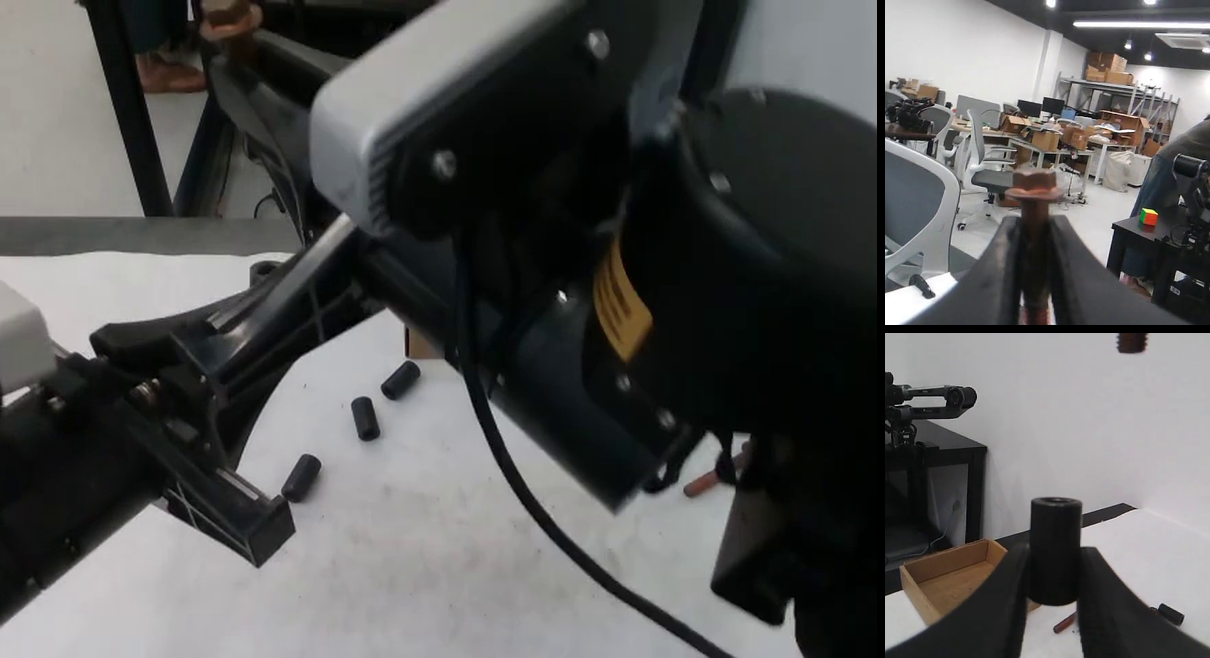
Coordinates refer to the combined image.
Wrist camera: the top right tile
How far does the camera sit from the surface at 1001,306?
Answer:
0.2 feet
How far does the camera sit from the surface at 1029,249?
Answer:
0.4 feet
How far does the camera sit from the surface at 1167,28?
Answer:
16.0 feet
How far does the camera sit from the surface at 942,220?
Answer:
3.2 feet
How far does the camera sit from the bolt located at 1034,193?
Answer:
0.4 feet
